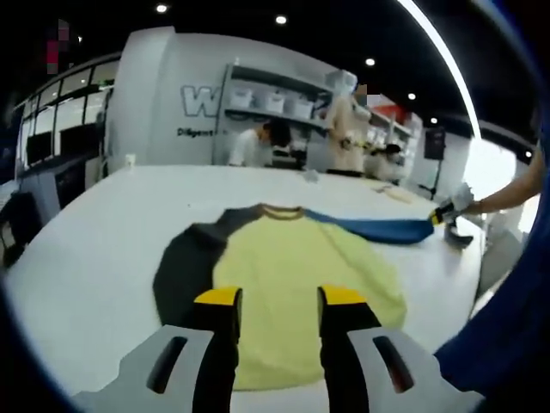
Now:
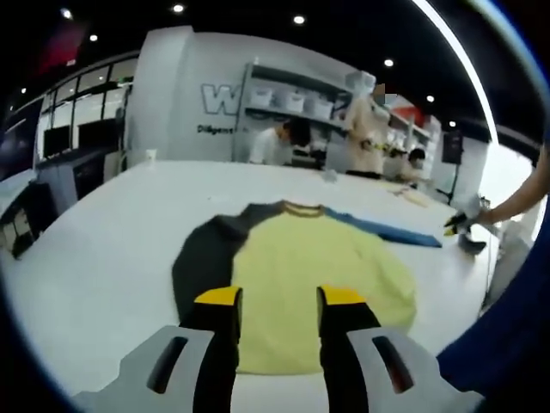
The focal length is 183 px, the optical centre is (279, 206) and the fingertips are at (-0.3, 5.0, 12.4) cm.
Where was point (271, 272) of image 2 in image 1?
[252, 280]
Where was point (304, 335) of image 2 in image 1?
[294, 343]
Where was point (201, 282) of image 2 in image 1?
[182, 295]
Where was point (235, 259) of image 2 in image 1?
[215, 268]
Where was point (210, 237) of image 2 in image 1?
[188, 247]
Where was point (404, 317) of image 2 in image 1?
[394, 317]
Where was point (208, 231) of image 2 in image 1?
[186, 241]
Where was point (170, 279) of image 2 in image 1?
[152, 291]
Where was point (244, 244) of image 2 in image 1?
[223, 252]
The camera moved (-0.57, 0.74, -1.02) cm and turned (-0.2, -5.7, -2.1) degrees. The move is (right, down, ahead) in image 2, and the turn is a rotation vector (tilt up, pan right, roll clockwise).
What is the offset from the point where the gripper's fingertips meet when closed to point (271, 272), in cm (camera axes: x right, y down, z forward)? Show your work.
In image 1: (252, 280)
Lens distortion: small
With the camera's turn undone = (252, 280) rotated by (0.2, 5.7, 2.1) degrees = (268, 278)
Parallax in y = 278 - 272 = 6 px, too small to triangulate
Estimated depth ~ 27.7 cm
Right of the camera ~ -1.3 cm
Down from the camera ~ 10.4 cm
Offset = (right, down, depth) - fingertips = (-1.3, 10.4, 27.7) - (-0.3, 5.0, 12.4) = (-1.0, 5.4, 15.3) cm
Is that point where the fingertips would close? no
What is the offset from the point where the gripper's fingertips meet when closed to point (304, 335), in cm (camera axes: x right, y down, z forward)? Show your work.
In image 1: (294, 343)
Lens distortion: too large to triangulate
Estimated depth ~ 17.8 cm
Right of the camera ~ 3.1 cm
Down from the camera ~ 15.4 cm
Offset = (right, down, depth) - fingertips = (3.1, 15.4, 17.8) - (-0.3, 5.0, 12.4) = (3.4, 10.4, 5.4) cm
Is that point where the fingertips would close? no
